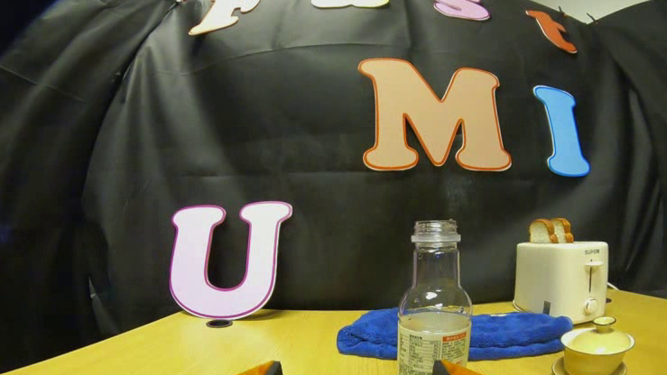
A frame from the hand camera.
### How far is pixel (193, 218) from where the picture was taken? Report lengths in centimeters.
60.3

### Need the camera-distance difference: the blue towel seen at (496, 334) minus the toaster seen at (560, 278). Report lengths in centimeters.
-5.2

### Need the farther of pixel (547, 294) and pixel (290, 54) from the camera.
pixel (290, 54)

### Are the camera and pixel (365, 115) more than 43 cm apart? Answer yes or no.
Yes.

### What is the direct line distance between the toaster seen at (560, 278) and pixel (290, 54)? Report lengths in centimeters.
82.4

